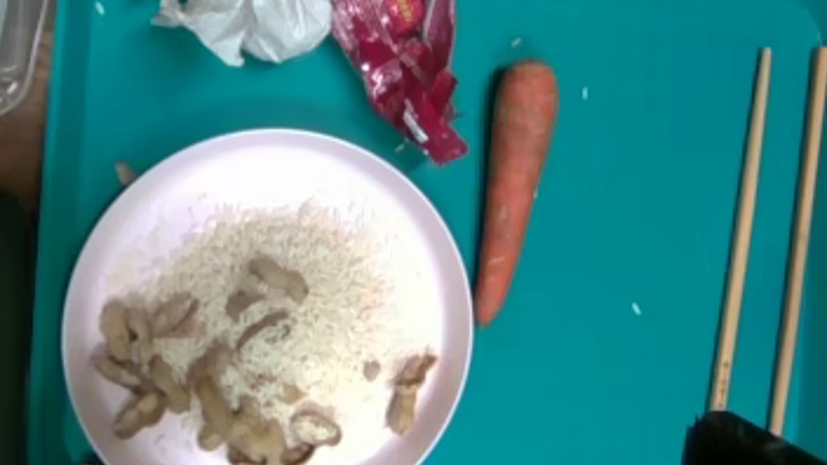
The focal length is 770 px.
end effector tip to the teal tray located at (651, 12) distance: 366 millimeters.
